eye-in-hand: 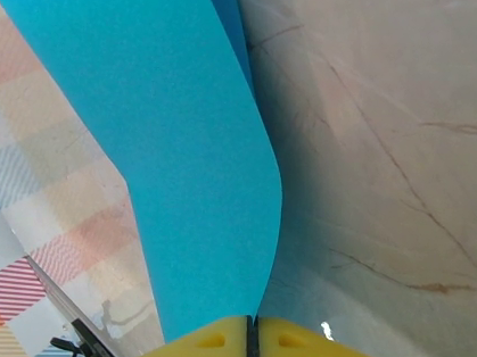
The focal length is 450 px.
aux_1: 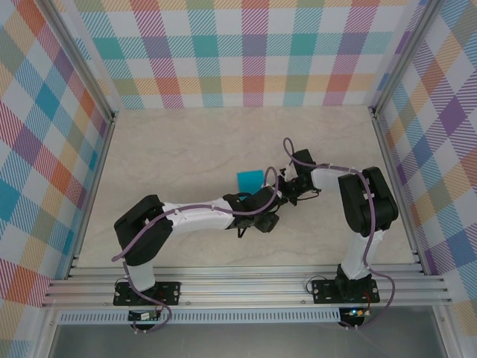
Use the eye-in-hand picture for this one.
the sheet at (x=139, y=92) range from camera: 11.8 centimeters
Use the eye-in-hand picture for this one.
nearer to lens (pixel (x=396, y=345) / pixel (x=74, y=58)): pixel (x=396, y=345)
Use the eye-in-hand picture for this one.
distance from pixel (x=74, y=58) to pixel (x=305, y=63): 8.8 centimeters
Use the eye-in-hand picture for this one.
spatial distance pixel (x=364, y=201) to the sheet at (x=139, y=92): 6.8 centimeters
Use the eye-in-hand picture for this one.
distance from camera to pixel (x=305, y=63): 7.3 centimeters
